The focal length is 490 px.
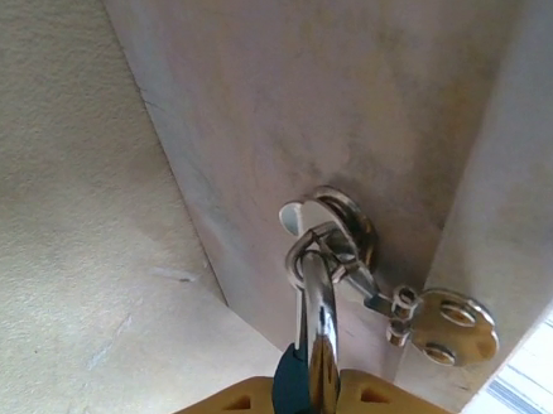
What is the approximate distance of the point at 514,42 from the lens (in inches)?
1.56

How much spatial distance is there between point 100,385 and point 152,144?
8.2cm

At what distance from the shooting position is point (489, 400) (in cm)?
61.8

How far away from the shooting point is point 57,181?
0.100 m

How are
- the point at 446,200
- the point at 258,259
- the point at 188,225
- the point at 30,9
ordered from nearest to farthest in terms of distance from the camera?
the point at 446,200 → the point at 30,9 → the point at 258,259 → the point at 188,225

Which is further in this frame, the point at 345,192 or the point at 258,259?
the point at 258,259

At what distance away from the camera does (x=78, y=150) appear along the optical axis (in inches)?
3.93

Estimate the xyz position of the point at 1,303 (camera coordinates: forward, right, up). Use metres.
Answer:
(0.105, -0.058, -0.020)

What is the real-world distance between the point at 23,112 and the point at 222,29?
0.142ft

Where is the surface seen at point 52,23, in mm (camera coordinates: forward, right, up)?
(83, -37, 30)

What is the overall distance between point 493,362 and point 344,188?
0.114 ft

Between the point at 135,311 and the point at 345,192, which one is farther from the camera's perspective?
the point at 135,311

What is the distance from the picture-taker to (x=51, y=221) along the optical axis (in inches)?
4.08

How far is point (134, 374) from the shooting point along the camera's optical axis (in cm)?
16.3

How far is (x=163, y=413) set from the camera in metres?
0.197

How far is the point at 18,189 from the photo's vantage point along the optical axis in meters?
0.094

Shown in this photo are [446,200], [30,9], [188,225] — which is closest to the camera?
[446,200]

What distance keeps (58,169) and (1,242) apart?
18mm

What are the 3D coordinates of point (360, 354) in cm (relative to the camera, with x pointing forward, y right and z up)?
(10.5, 1.8, -3.2)

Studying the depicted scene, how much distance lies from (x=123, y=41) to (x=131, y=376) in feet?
0.373

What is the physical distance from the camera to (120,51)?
0.095 meters

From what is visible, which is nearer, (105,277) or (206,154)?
(206,154)
